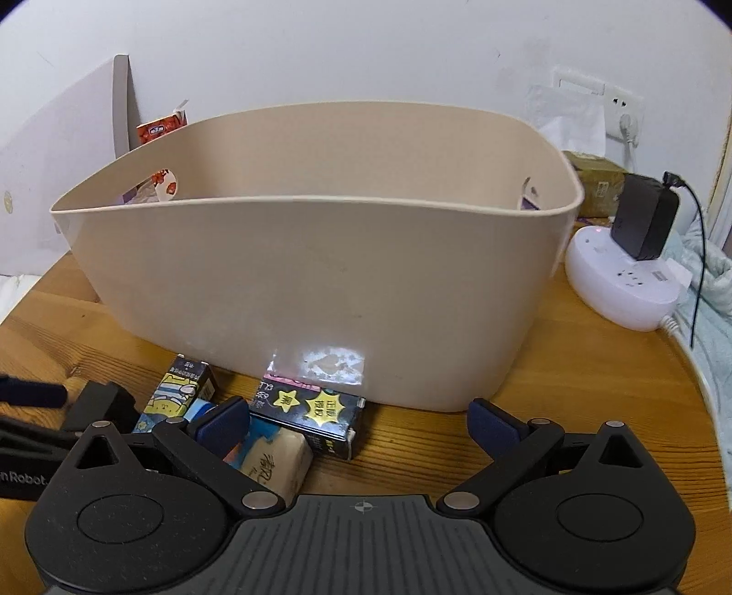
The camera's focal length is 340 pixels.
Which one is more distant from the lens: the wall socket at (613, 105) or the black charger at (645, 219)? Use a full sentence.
In terms of distance to the camera, between the wall socket at (613, 105) and the black charger at (645, 219) the larger belongs to the wall socket.
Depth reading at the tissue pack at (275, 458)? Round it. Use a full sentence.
The z-distance from the camera to the tissue pack at (275, 458) is 14 cm.
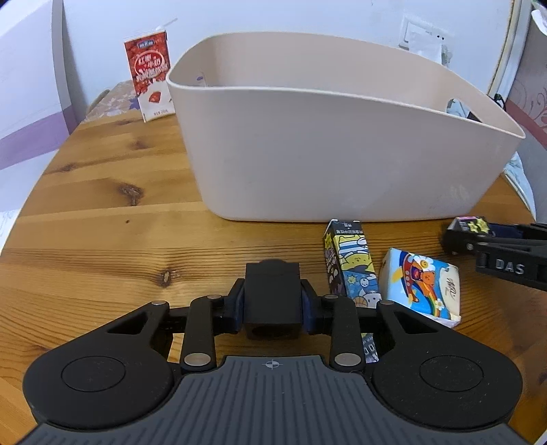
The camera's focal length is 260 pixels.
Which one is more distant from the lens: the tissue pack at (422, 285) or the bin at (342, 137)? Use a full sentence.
In terms of distance to the camera, between the tissue pack at (422, 285) and the bin at (342, 137) the larger belongs to the tissue pack.
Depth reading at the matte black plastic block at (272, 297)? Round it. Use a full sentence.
The z-distance from the camera to the matte black plastic block at (272, 297) is 13 cm.
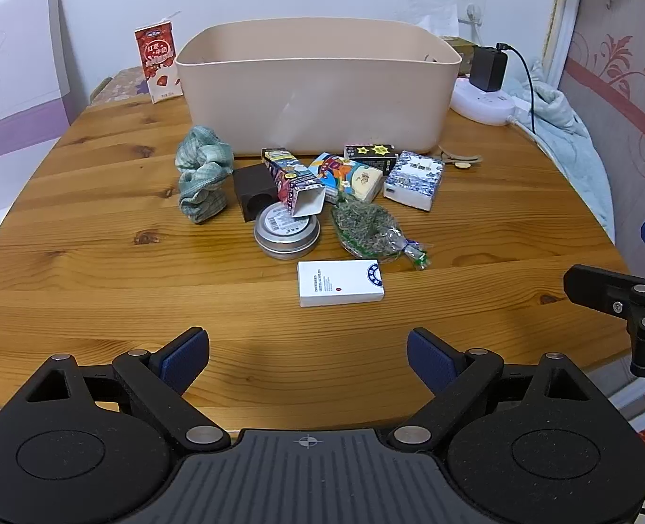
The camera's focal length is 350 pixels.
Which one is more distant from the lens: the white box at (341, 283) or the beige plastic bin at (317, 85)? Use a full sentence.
In terms of distance to the camera, between the white box at (341, 283) and the beige plastic bin at (317, 85) the larger belongs to the beige plastic bin.
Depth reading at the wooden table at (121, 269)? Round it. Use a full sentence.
The z-distance from the camera to the wooden table at (121, 269) is 27 cm.
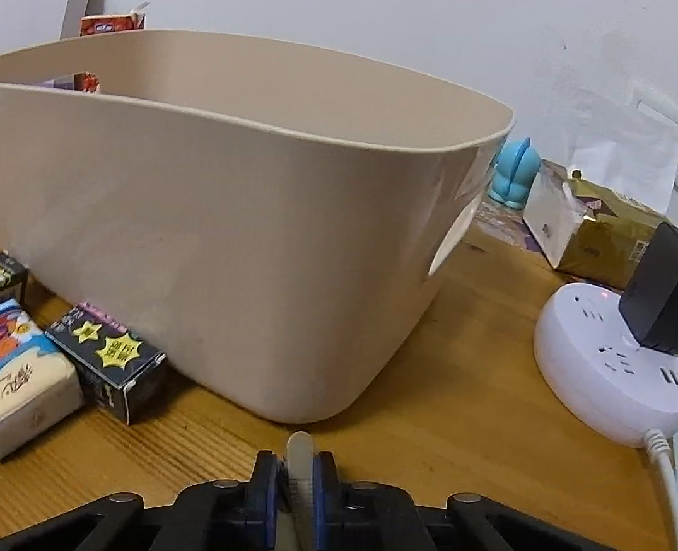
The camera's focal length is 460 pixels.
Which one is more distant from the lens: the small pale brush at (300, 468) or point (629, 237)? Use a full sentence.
In terms of distance to the camera, between the small pale brush at (300, 468) and point (629, 237) the larger belongs to point (629, 237).
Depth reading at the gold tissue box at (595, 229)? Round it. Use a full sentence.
The z-distance from the camera to the gold tissue box at (595, 229) is 33 cm.
